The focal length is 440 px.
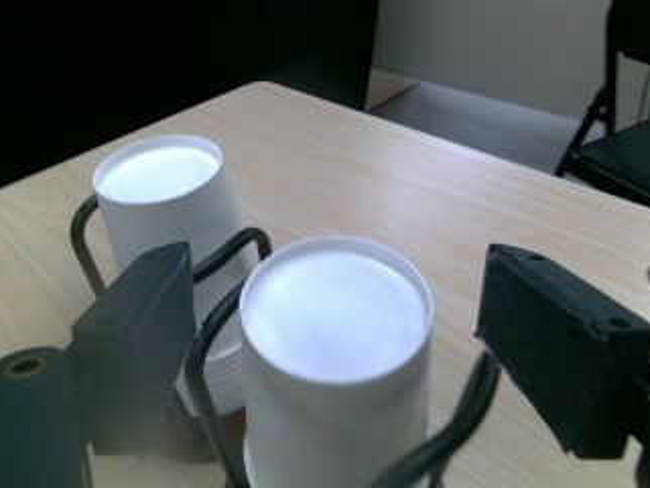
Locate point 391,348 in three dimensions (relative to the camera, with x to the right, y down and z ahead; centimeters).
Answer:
(1.8, 2.8, 12.1)

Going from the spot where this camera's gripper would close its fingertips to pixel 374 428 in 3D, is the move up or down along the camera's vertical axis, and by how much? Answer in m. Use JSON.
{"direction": "down", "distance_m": 0.043}

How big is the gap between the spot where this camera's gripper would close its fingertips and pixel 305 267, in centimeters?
3.3

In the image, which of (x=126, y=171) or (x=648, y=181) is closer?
(x=126, y=171)

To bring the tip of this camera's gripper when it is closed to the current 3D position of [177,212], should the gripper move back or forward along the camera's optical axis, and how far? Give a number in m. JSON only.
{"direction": "forward", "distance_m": 0.053}

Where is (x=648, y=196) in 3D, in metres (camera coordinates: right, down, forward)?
(0.577, -0.086, 0.821)

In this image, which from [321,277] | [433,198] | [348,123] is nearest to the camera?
[321,277]

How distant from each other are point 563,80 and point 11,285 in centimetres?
150.1

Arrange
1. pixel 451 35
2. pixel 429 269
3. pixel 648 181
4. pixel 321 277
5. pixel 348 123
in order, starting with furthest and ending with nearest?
pixel 451 35
pixel 648 181
pixel 348 123
pixel 429 269
pixel 321 277

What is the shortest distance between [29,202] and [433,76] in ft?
4.912

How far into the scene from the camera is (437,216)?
395 mm

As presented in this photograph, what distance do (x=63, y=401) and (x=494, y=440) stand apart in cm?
24.5

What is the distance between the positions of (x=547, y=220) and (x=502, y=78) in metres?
1.267

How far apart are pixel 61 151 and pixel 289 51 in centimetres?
60.0

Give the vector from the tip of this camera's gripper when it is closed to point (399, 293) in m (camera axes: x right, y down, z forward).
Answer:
(0.020, 0.009, 0.022)

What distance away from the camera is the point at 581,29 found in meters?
1.263

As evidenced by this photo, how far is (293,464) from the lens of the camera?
0.132 meters

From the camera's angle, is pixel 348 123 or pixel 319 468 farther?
pixel 348 123

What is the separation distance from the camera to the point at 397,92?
2140 millimetres

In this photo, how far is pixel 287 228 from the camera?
385mm

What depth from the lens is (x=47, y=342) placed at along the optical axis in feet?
0.968

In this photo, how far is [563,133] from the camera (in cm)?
174.8

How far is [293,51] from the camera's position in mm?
1120

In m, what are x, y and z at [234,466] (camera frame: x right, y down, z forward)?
(-0.038, 0.094, 0.183)

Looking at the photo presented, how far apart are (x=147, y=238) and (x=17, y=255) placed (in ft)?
0.919

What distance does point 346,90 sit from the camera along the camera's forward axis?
1.370 meters

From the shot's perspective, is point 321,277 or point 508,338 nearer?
point 508,338
